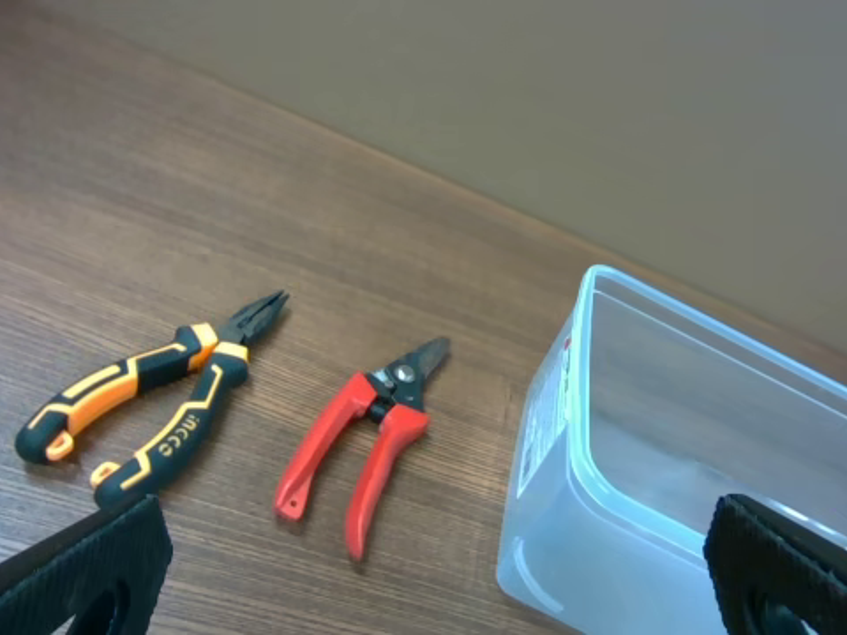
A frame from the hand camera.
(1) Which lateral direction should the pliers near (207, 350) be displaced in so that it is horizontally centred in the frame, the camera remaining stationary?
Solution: right
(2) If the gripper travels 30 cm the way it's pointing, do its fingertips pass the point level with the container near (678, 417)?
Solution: yes
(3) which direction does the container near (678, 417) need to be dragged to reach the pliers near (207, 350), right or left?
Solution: left
